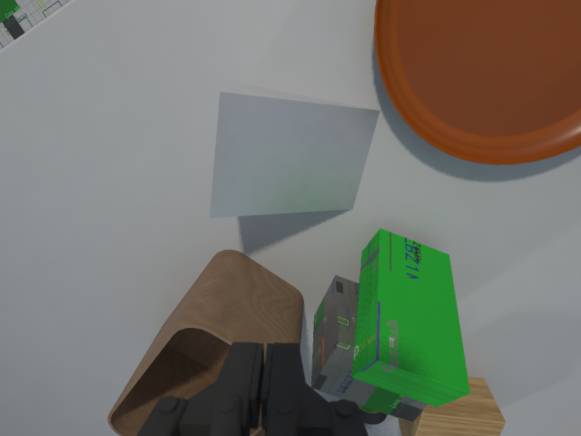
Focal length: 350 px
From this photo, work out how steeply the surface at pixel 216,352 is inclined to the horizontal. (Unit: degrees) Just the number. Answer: 0
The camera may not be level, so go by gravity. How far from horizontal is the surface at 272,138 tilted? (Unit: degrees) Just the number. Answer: 33
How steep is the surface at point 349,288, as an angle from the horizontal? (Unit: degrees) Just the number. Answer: 90
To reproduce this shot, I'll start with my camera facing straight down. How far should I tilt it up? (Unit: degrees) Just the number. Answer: 25
